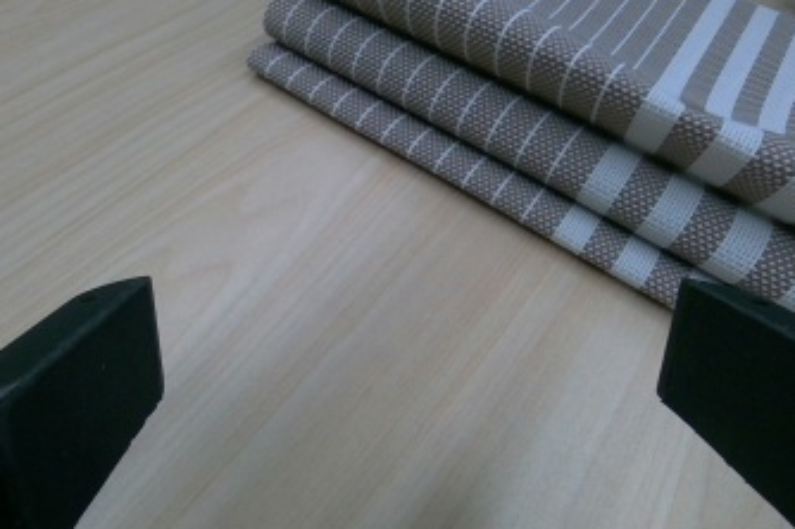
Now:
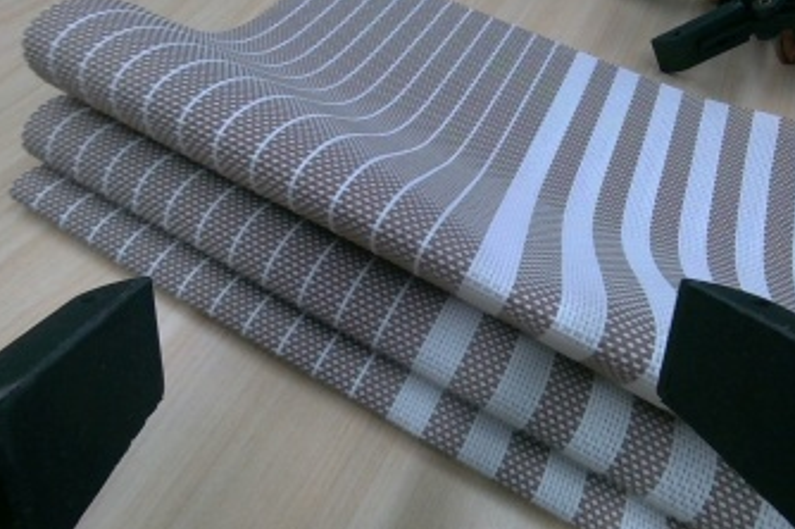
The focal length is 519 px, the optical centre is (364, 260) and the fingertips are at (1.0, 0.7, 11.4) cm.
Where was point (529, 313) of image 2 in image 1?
[697, 128]
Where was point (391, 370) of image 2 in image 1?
[559, 200]
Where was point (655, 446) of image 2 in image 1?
[792, 258]
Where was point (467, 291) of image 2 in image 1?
[644, 115]
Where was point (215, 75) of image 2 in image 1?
out of view
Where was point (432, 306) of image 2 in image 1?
[599, 147]
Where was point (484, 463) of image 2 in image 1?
[635, 273]
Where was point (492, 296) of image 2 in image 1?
[666, 116]
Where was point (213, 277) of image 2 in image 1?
[411, 126]
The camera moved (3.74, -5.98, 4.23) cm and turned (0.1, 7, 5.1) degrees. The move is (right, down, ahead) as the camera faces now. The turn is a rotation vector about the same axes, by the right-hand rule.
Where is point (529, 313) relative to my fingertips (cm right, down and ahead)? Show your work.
Match in image 1: (697, 128)
Lens distortion: small
With the camera's turn undone = (697, 128) rotated by (-0.1, -7, -5.1) degrees = (602, 113)
Shift in y = 113 - 313 = -200 px
Pixels from centre = 113 - 260 = -147 px
Depth = (focal length * move down - pixels from centre * move ahead) / shift = (519 * (-5.98) - (-147) * 4.23) / (-200) = (-3103.62 - (-621.81)) / (-200) = -2481.81 / (-200) = 12.4 cm
Right of the camera = (x - centre x) * depth / focal length = (529 - 364) * 12.4 / 519 = 3.9 cm
Down from the camera = (y - centre y) * depth / focal length = (313 - 260) * 12.4 / 519 = 1.3 cm
Offset = (right, down, depth) - fingertips = (3.9, 1.3, 12.4) - (1.0, 0.7, 11.4) = (2.9, 0.6, 1.0) cm
If I closed now, would that point be between the fingertips? maybe
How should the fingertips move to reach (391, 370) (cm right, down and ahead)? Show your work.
Match in image 1: (559, 200)
Lens distortion: small
With the camera's turn undone = (559, 200) rotated by (-0.1, -7, -5.1) degrees = (484, 189)
Shift in y = 189 - 370 = -181 px
Pixels from centre = 189 - 260 = -71 px
Depth = (focal length * move down - pixels from centre * move ahead) / shift = (519 * (-5.98) - (-71) * 4.23) / (-181) = (-3103.62 - (-300.33)) / (-181) = -2803.29 / (-181) = 15.5 cm
Right of the camera = (x - centre x) * depth / focal length = (391 - 364) * 15.5 / 519 = 0.8 cm
Down from the camera = (y - centre y) * depth / focal length = (370 - 260) * 15.5 / 519 = 3.3 cm
Offset = (right, down, depth) - fingertips = (0.8, 3.3, 15.5) - (1.0, 0.7, 11.4) = (-0.2, 2.6, 4.1) cm
If I closed now, would that point be between the fingertips? no
